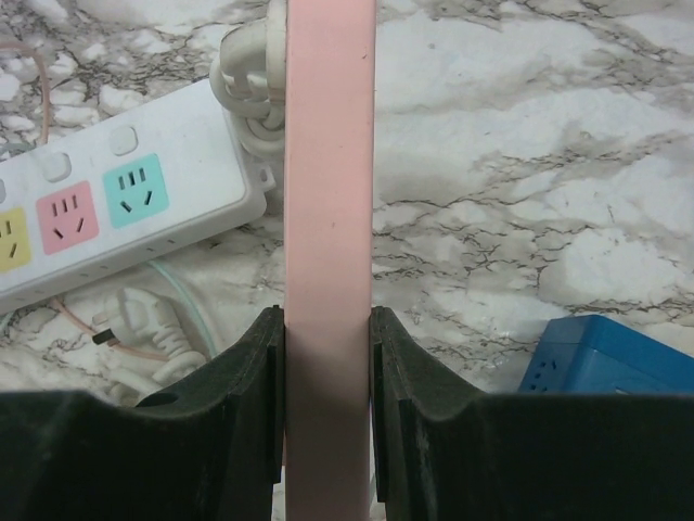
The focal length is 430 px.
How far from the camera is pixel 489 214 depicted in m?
0.260

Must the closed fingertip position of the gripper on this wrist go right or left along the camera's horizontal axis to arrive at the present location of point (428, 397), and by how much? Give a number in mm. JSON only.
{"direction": "right", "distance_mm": 20}

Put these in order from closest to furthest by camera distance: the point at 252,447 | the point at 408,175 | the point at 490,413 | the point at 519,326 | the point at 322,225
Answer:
the point at 490,413
the point at 252,447
the point at 322,225
the point at 519,326
the point at 408,175

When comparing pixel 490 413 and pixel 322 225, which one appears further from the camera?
pixel 322 225

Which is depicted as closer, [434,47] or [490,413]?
[490,413]

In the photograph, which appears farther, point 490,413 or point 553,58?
point 553,58

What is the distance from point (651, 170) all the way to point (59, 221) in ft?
1.145

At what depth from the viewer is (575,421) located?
3.2 centimetres

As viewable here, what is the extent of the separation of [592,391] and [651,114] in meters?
0.190

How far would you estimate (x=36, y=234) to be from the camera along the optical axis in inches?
9.30

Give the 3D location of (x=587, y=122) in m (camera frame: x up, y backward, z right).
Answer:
(0.089, -0.266, 0.150)

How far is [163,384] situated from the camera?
0.737 ft

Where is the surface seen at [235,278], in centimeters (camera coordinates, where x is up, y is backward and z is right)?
(-1.0, -26.3, -7.1)

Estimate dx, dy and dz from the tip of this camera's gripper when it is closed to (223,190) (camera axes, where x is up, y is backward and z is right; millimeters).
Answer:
(58, -75, -60)

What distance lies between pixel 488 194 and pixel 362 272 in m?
0.163

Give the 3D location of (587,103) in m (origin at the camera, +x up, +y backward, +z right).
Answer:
(0.101, -0.268, 0.151)

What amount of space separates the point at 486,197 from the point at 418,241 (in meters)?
0.051

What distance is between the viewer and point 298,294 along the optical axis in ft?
0.415

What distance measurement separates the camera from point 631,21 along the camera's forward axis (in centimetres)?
27.7

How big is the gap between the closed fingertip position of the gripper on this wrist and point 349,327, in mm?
21

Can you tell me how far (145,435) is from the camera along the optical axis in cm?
4.5

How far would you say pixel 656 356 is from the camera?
0.600 ft

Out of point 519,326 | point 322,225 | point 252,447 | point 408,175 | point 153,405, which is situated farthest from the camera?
point 408,175

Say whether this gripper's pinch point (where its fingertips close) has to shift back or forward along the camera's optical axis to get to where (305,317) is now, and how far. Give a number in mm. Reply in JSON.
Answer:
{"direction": "back", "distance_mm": 22}

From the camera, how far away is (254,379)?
0.295ft

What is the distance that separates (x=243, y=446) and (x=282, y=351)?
0.044m

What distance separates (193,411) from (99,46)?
0.336 meters
